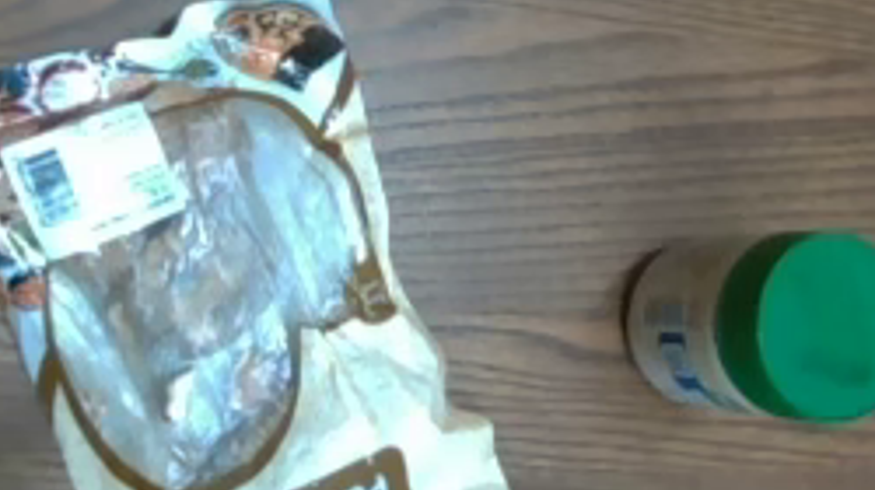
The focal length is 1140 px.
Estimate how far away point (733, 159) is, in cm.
47.1
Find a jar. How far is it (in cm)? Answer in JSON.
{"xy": [771, 320], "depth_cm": 37.4}
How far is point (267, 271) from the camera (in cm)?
38.8
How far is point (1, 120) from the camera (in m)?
0.364
